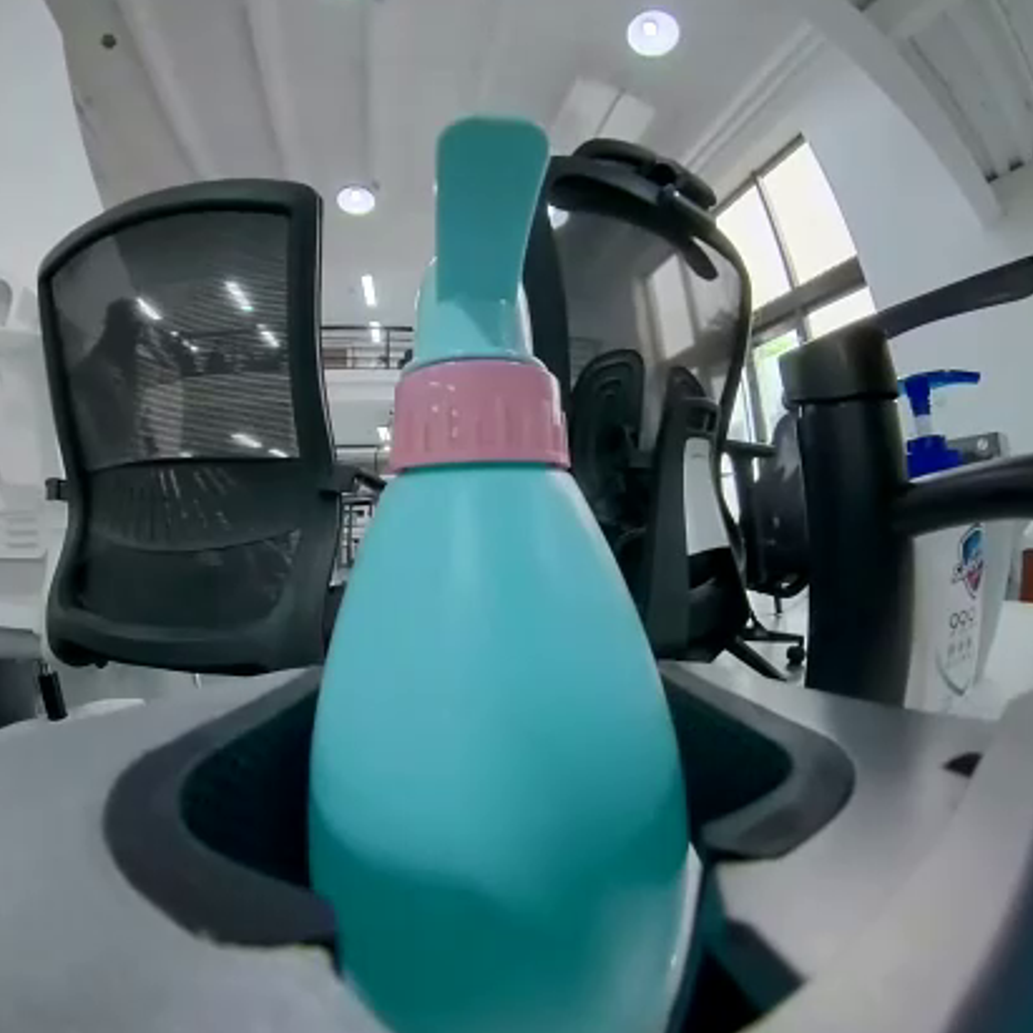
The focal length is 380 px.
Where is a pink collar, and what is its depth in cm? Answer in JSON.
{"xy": [476, 415], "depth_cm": 8.3}
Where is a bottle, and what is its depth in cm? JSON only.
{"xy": [498, 672], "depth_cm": 6.8}
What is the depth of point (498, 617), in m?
0.072
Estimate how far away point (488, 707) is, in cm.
6.5
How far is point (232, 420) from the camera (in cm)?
41.6
